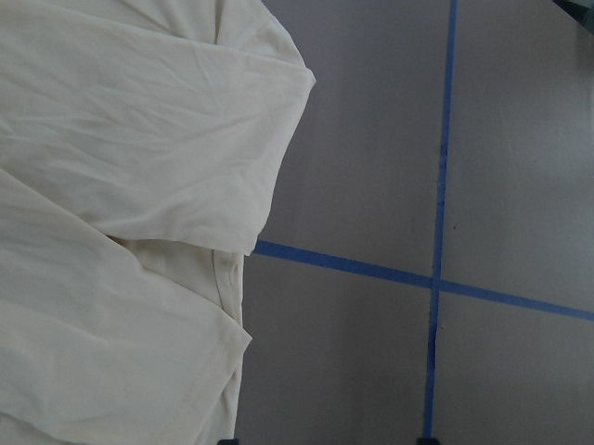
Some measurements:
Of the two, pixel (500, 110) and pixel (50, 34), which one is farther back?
Pixel (500, 110).
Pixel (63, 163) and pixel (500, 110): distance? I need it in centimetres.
43 cm.
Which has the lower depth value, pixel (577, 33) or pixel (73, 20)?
Pixel (73, 20).
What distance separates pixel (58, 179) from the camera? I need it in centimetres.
24 cm.
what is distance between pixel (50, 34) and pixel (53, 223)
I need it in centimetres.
11 cm.
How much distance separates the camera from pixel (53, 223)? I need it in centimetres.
24 cm.
